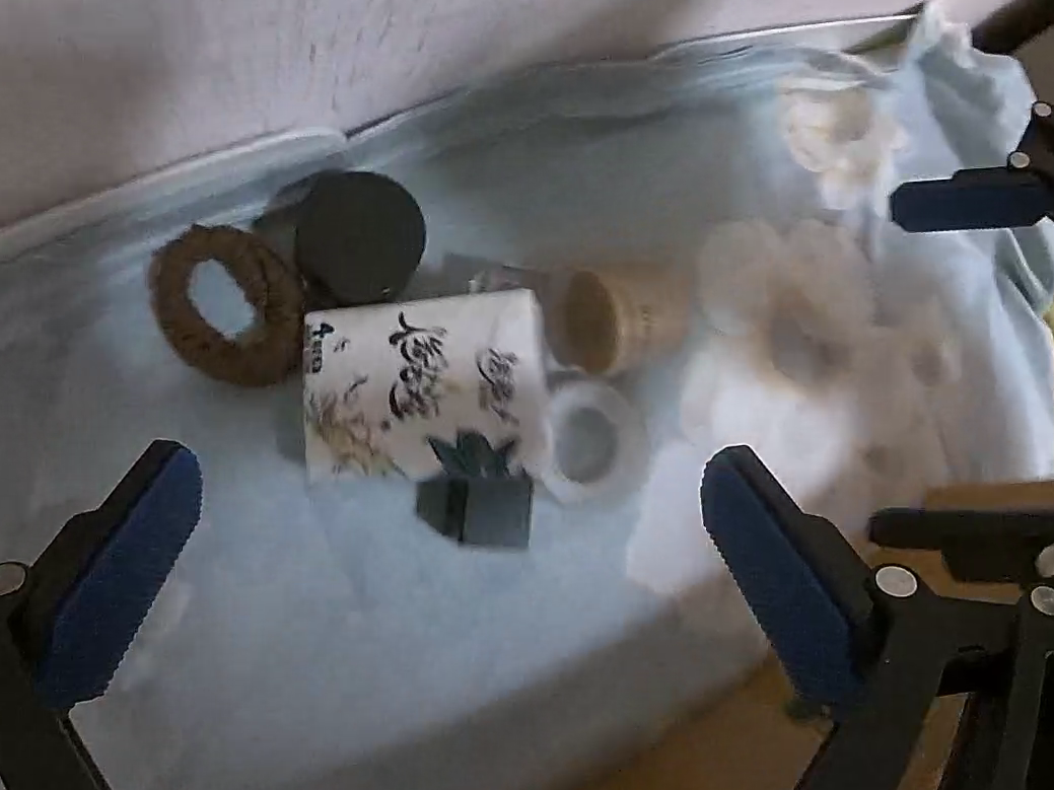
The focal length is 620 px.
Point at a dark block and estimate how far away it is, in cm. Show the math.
Pixel: (476, 512)
Endpoints: (417, 512), (530, 512)
Size in pixels = 530 - 417 = 113 px
Physical size ≈ 3.3 cm
Distance = focal length × physical size / size in pixels = 620 × 3.3 / 113 = 18.1 cm
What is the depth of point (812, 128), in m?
0.273
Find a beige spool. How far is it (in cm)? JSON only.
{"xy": [618, 319], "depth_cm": 18.7}
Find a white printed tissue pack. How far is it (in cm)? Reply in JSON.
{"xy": [420, 401], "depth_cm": 15.4}
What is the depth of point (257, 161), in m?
0.166
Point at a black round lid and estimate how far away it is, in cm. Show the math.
Pixel: (359, 238)
Endpoints: (293, 238), (426, 238)
Size in pixels = 426 - 293 = 133 px
Physical size ≈ 3.6 cm
Distance = focal length × physical size / size in pixels = 620 × 3.6 / 133 = 16.8 cm
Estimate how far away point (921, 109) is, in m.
0.274
